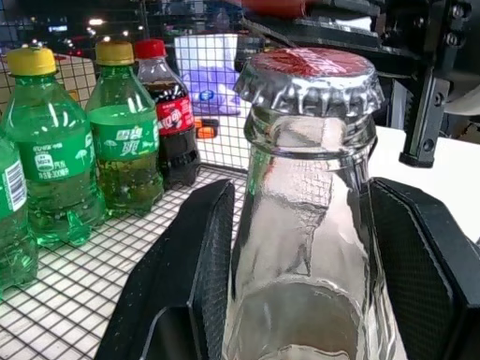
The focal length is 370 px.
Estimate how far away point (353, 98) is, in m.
0.08
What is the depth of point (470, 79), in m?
0.15
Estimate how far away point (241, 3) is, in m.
0.11
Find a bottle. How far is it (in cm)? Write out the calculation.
Position in the image: (48, 126)
Endpoints: (26, 47), (76, 245)
Size in the image = √((76 - 26)² + (245 - 47)²) = 204 px
True size ≈ 16.0 cm
Depth = focal length · true size / size in the image = 370 · 16.0 / 204 = 29.0 cm
